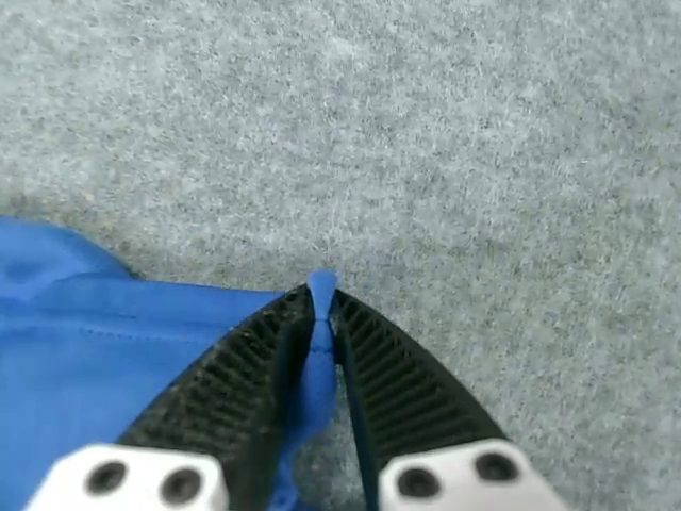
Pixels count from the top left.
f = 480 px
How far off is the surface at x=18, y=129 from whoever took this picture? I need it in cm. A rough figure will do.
Roughly 17 centimeters from the viewpoint.
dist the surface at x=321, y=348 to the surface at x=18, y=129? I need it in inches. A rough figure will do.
5 inches
